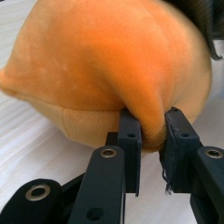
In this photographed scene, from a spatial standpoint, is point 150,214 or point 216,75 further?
point 216,75

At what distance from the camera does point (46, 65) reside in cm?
10.0

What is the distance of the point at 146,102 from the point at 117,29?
38 mm

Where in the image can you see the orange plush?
(121, 60)

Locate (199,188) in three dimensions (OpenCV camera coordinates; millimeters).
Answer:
(30, 26, 66)

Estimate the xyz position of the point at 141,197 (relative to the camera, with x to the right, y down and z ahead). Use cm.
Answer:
(2.3, 6.5, 15.3)

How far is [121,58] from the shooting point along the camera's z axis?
7.8 cm

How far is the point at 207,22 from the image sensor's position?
123 millimetres

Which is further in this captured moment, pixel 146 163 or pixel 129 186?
pixel 146 163

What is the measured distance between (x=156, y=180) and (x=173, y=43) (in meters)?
0.109

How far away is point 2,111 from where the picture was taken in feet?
0.616

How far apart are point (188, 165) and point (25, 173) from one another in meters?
0.127

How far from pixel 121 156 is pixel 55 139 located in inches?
4.68

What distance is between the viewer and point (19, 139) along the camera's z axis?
0.568 ft

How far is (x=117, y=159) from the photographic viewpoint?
67 millimetres

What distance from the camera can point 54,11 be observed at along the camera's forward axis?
0.102m

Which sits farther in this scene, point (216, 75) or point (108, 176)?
point (216, 75)

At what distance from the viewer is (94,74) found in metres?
0.085
